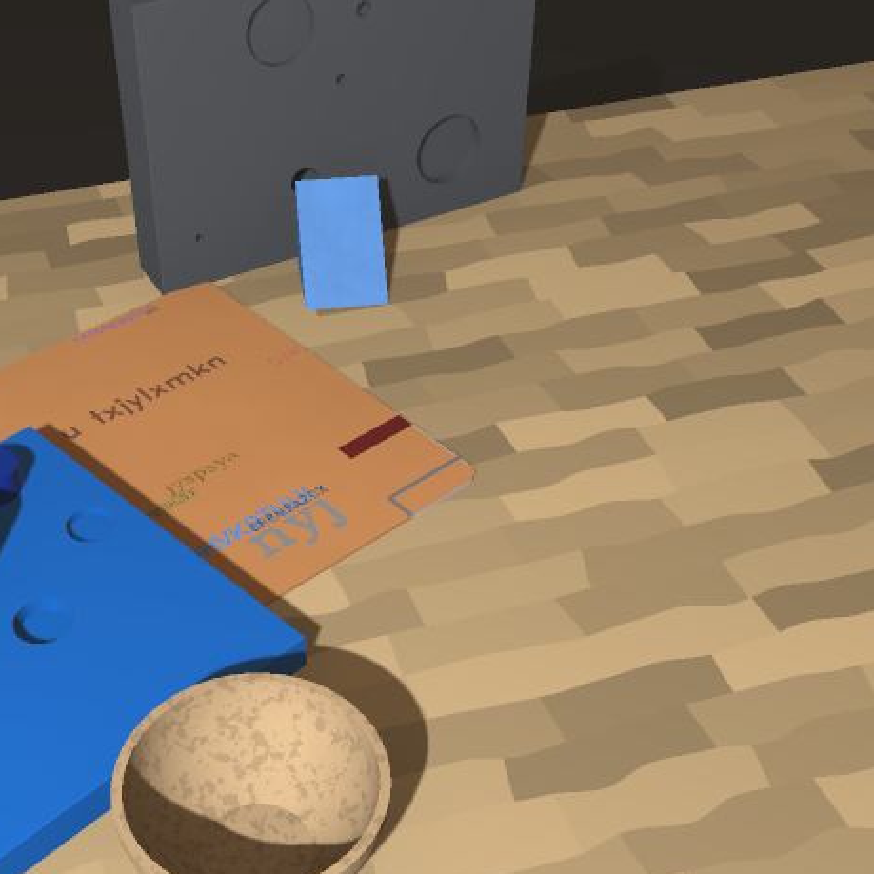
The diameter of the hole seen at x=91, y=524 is 21 mm.
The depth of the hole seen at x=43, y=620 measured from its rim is 7 mm.
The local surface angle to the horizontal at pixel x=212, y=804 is 42°.
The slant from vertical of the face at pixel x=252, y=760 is 41°.
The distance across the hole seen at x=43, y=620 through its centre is 23 mm.
